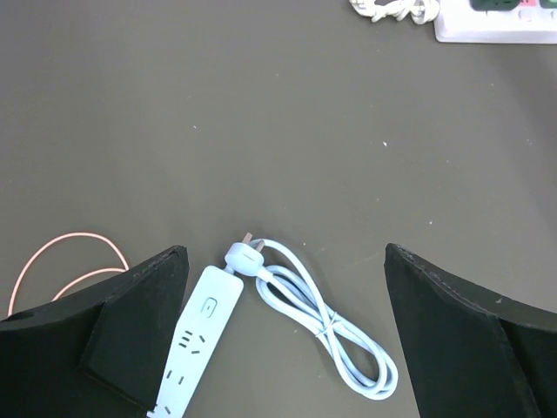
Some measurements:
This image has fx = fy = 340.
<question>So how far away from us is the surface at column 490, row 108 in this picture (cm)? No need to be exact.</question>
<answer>43</answer>
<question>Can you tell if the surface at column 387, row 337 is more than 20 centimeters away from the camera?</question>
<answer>Yes</answer>
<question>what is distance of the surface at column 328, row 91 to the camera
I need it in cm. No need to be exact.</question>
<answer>42</answer>
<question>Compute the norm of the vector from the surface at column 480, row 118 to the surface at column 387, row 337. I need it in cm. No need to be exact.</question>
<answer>29</answer>
